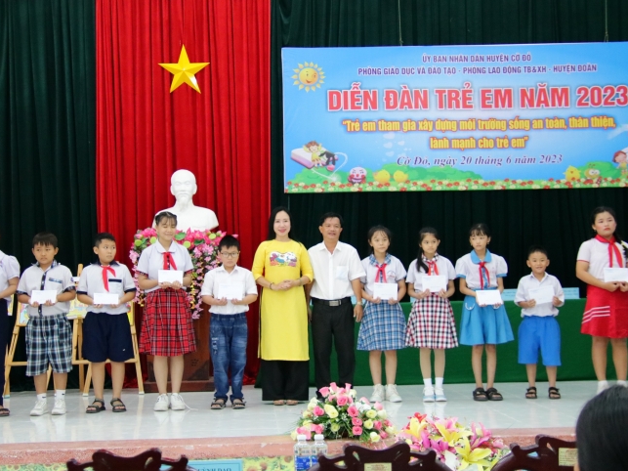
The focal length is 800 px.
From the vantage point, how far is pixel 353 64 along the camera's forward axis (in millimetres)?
6917

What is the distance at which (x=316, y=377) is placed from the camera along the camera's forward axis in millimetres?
5669

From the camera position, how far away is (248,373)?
6828 mm

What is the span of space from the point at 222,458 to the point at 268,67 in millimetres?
4183

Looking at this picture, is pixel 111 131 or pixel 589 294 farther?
pixel 111 131

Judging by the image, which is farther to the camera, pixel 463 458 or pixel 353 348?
pixel 353 348

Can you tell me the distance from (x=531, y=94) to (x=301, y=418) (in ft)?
14.5

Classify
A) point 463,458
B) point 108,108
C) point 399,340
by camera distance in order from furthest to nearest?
point 108,108 → point 399,340 → point 463,458

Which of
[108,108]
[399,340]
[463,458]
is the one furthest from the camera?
[108,108]

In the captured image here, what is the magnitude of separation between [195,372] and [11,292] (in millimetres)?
1605

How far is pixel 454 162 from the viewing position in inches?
273

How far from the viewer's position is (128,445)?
3.84 metres

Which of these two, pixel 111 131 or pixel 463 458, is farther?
pixel 111 131

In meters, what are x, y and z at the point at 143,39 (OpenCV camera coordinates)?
(-1.49, -1.71, 6.89)

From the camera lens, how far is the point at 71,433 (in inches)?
183

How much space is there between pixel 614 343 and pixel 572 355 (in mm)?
950

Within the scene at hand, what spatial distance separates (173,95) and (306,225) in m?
1.62

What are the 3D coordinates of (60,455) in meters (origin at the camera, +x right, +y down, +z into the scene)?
(-1.14, 0.99, 3.56)

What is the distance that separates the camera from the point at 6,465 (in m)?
3.56

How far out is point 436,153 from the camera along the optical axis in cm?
693

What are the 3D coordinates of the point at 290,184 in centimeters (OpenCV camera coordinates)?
(-20, -44, 680)

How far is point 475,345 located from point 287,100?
263 centimetres

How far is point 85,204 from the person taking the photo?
6829 millimetres
